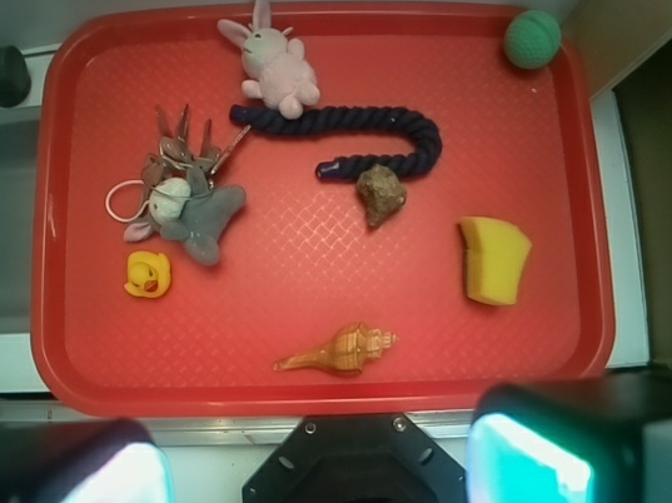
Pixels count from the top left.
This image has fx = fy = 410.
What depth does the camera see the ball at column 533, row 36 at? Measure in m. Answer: Roughly 0.276 m from the viewpoint.
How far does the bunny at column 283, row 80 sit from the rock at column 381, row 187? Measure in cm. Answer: About 9.8 cm.
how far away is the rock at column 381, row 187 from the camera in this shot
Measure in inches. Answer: 10.4 in.
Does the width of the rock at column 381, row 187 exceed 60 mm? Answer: No.
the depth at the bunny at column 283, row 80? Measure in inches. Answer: Maybe 10.7 in.
